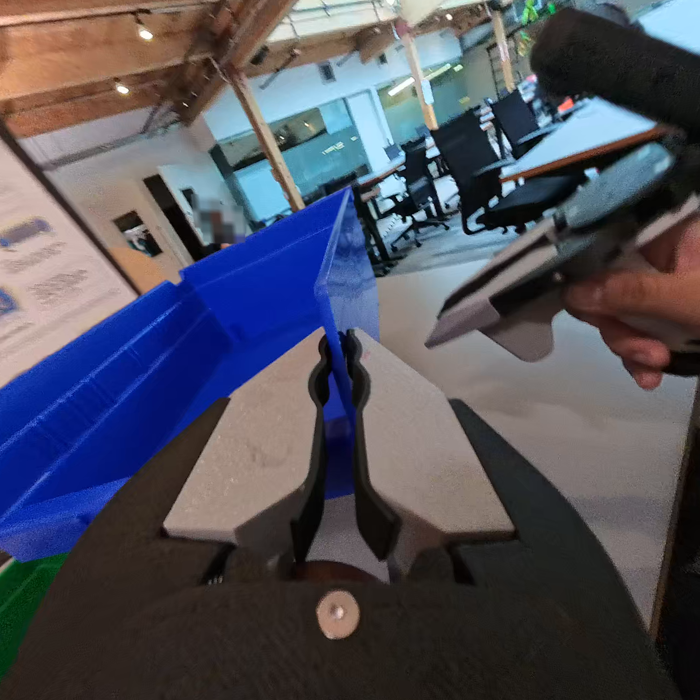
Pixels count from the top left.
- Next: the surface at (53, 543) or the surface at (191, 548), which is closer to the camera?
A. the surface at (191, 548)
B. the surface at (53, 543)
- A
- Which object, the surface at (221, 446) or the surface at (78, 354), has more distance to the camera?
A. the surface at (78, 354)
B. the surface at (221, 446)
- A
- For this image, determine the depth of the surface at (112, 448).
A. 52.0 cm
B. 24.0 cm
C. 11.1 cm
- B
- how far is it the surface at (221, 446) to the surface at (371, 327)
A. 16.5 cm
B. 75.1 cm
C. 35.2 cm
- A
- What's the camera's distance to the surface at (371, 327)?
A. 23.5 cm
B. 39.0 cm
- A
